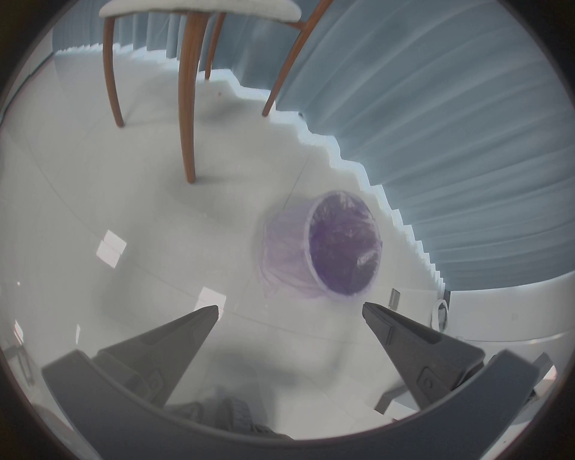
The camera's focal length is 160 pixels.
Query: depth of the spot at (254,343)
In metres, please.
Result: 0.399 metres.
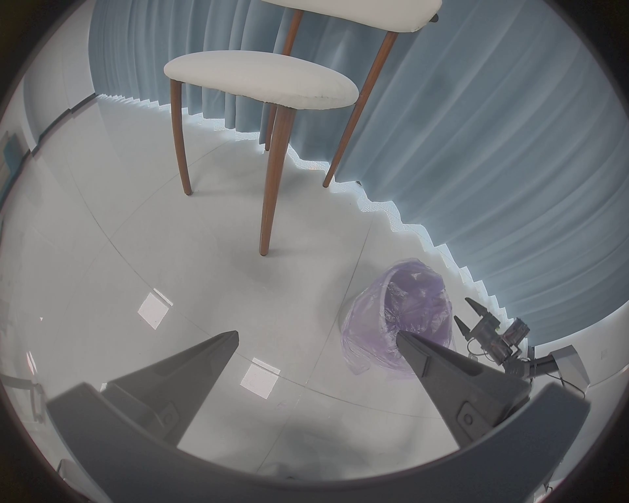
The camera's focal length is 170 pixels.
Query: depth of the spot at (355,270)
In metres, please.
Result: 0.591 metres.
